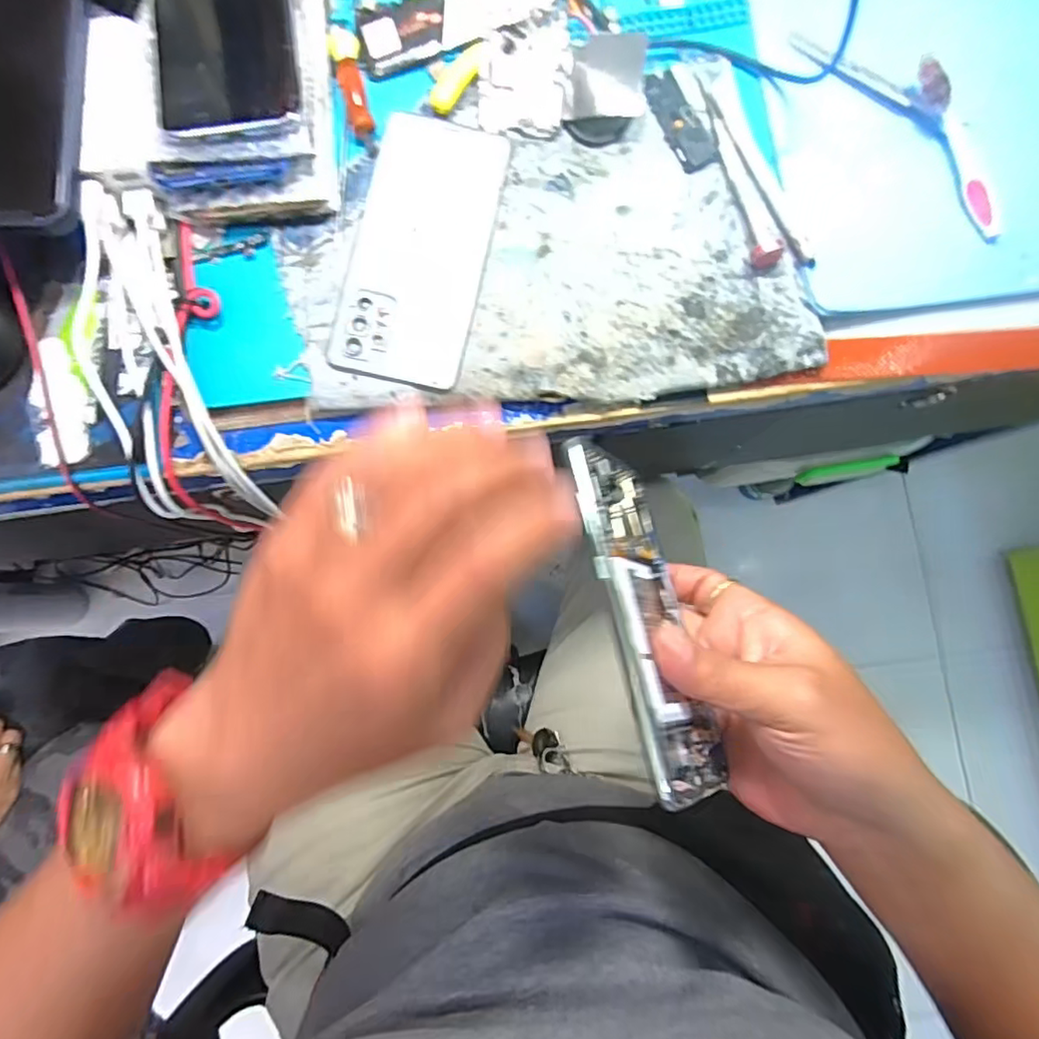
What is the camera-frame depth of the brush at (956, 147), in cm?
32.6
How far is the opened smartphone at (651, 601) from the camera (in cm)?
26.4
